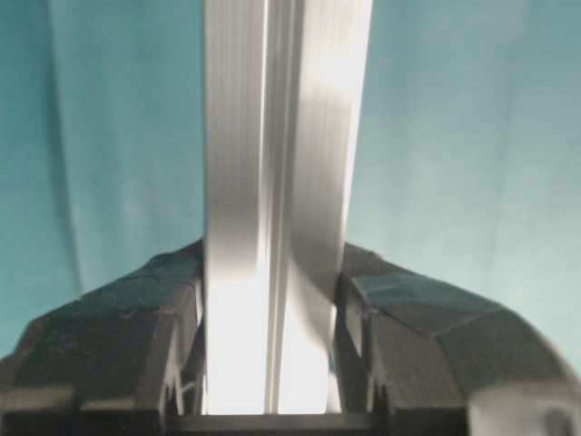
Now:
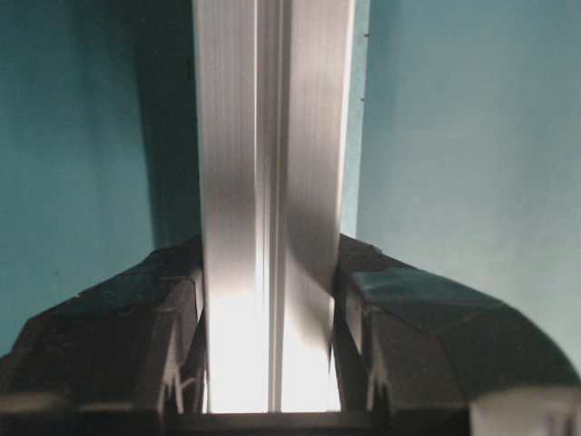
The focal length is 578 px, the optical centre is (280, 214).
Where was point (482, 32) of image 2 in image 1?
[382, 37]
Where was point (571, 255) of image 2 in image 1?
[427, 138]
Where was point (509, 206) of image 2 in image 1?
[398, 115]
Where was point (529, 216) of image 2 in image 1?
[407, 120]
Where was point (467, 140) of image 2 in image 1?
[378, 84]
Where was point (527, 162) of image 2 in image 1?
[405, 94]
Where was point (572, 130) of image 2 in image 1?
[422, 80]
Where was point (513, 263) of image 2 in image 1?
[402, 143]
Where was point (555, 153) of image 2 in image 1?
[416, 90]
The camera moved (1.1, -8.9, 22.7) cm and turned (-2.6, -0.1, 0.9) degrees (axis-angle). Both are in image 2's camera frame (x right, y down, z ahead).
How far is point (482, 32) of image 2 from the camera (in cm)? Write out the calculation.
Same point in image 1: (382, 37)
Lens distortion: small
With the camera's turn undone = (382, 37) rotated by (2.6, 0.1, -0.9) degrees = (382, 6)
Shift in x = 382 - 482 = -100 px
Pixels from centre = 382 - 280 = 102 px
Depth = (focal length × move right - pixels from centre × move ahead) / shift = (578 × 1.1 - 102 × 22.7) / (-100) = (635.8 - 2315.4) / (-100) = -1679.6 / (-100) = 16.8 cm
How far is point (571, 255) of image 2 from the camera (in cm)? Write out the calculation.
Same point in image 1: (427, 138)
Lens distortion: small
With the camera's turn undone = (427, 138) rotated by (2.6, 0.1, -0.9) degrees = (428, 109)
Shift in y = 109 - 255 = -146 px
Pixels from centre = 109 - 214 = -105 px
Depth = (focal length × move down - pixels from centre × move ahead) / shift = (578 × (-8.9) - (-105) × 22.7) / (-146) = (-5144.2 - (-2383.5)) / (-146) = -2760.7 / (-146) = 18.9 cm
